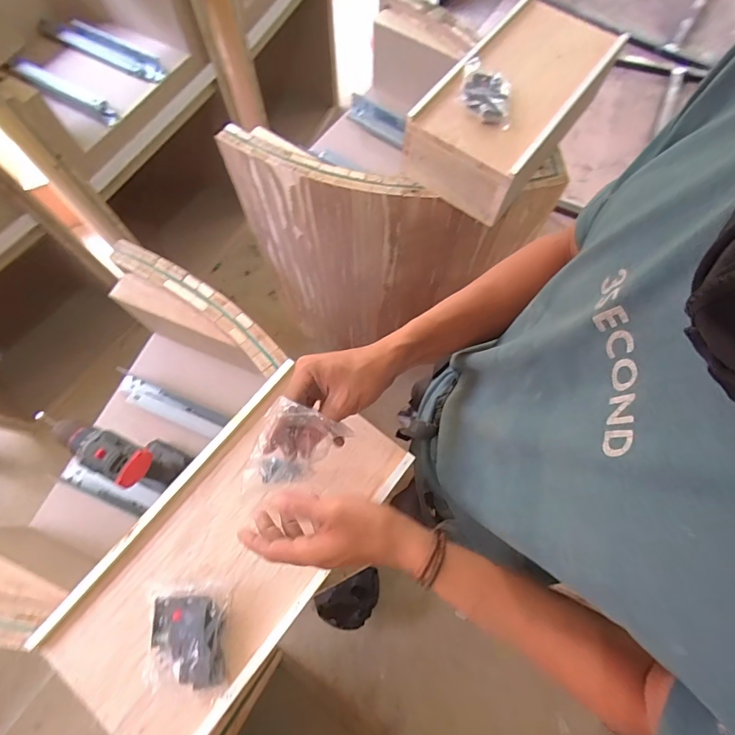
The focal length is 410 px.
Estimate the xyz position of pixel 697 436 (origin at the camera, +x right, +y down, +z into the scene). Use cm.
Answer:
(14.1, 3.0, 17.8)

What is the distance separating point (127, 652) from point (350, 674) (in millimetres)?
1168

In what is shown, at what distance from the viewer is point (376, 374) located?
399 mm

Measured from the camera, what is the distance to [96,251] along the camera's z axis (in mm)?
1732

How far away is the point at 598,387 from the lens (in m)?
0.245

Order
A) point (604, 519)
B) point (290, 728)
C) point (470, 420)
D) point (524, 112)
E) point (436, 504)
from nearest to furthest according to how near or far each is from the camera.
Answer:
point (604, 519) < point (470, 420) < point (436, 504) < point (524, 112) < point (290, 728)

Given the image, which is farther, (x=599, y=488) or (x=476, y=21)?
(x=476, y=21)

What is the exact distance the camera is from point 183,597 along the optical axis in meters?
0.427

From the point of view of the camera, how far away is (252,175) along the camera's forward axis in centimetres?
88.0

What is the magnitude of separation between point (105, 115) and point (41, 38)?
314 mm

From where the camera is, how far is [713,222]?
0.189m

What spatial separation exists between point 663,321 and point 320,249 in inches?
35.76

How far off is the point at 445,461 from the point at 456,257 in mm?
632

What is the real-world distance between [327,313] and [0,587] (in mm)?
981

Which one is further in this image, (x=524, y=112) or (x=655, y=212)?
(x=524, y=112)

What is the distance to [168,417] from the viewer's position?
81.3cm

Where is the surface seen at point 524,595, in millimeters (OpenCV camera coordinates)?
(133, 194, 352)

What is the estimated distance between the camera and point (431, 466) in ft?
1.702

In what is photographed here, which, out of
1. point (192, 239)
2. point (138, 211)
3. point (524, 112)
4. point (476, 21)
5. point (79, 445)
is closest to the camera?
point (79, 445)

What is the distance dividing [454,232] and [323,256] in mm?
345

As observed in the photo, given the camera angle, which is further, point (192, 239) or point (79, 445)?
point (192, 239)

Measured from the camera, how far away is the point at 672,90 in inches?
80.60

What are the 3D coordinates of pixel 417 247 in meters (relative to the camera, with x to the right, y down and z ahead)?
(0.111, -0.268, 0.928)
